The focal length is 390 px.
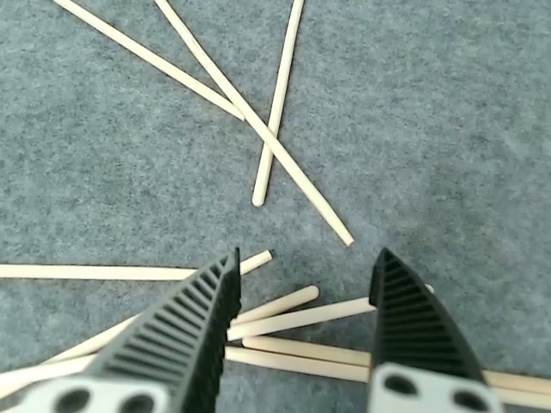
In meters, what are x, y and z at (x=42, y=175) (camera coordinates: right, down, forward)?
(-0.109, -0.015, 0.183)

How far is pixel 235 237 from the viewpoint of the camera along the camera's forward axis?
175 millimetres

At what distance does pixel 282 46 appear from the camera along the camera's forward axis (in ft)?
0.699

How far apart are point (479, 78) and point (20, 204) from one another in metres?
0.238

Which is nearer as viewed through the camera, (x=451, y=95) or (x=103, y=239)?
(x=103, y=239)

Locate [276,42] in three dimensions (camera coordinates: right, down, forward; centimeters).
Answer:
(0.0, -9.1, 21.4)

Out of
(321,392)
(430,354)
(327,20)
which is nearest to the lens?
(430,354)

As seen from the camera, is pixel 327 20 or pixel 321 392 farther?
pixel 327 20

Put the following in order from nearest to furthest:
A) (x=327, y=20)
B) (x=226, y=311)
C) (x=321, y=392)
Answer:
1. (x=226, y=311)
2. (x=321, y=392)
3. (x=327, y=20)

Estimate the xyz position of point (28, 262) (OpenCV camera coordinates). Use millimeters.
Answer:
(-107, 24, 169)

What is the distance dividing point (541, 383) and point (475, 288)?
0.142 ft

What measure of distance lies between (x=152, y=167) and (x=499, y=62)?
0.633ft

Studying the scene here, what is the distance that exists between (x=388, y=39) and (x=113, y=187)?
16.6 centimetres

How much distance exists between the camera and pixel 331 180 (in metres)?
0.186

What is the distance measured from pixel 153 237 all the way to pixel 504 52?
21.1cm

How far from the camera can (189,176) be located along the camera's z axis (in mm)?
185

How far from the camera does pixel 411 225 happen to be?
0.179 metres

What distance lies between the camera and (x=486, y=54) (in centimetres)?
21.5

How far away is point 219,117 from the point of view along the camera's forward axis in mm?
196

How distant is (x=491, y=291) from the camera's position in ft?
0.559

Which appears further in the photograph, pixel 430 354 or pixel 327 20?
pixel 327 20

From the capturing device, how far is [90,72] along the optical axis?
203 mm

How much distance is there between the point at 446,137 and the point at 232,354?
14.5 centimetres
